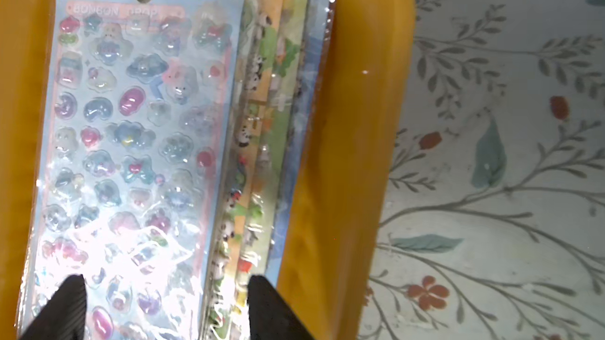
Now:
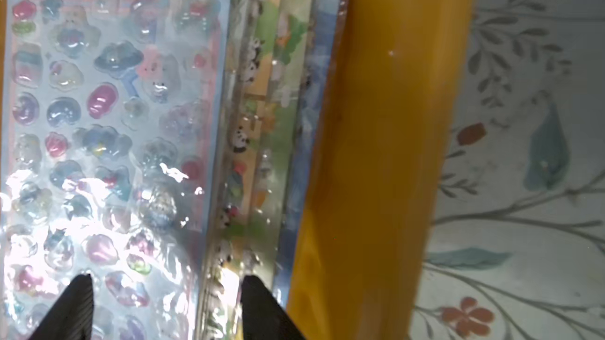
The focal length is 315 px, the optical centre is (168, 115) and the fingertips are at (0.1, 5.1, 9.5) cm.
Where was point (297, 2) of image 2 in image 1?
[292, 29]
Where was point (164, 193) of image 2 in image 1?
[181, 177]
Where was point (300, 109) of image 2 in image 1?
[293, 113]
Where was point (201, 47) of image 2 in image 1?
[216, 61]
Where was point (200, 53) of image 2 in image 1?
[215, 65]
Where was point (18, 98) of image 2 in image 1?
[60, 97]
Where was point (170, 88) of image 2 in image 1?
[189, 92]
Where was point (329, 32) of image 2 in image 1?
[316, 53]
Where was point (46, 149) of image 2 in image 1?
[81, 140]
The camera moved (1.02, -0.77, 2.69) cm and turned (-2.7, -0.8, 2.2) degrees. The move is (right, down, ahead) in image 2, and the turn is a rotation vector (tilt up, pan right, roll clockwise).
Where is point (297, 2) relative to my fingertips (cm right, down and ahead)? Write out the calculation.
In image 1: (292, 29)
Lens distortion: small
Corrected for the turn = (292, 29) rotated by (2.7, 0.8, -2.2) degrees = (295, 7)
Parallax in y = 7 - 2 = 5 px, too small to triangulate
Estimated depth ≈ 10.3 cm
Right of the camera ≈ 4.2 cm
Down from the camera ≈ -3.4 cm
Offset = (right, down, depth) - fingertips = (4.2, -3.4, 10.3) - (0.1, 5.1, 9.5) = (4.1, -8.5, 0.8) cm
Would the fingertips close on that exact spot? no
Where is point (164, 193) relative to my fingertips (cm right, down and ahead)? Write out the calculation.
In image 1: (181, 177)
Lens distortion: small
Corrected for the turn = (181, 177) rotated by (2.7, 0.8, -2.2) degrees = (187, 161)
Parallax in y = 161 - 193 = -32 px
Pixels from centre = 161 - 115 = 46 px
Depth = (focal length × move down - pixels from centre × move ahead) / parallax = (315 × (-0.77) - 46 × 2.69) / (-32) = (-242.55 - 123.74) / (-32) = -366.29 / (-32) = 11.4 cm
Right of the camera ≈ -0.2 cm
Down from the camera ≈ 2.7 cm
Offset = (right, down, depth) - fingertips = (-0.2, 2.7, 11.4) - (0.1, 5.1, 9.5) = (-0.3, -2.4, 1.9) cm
Would the fingertips close on that exact spot? no
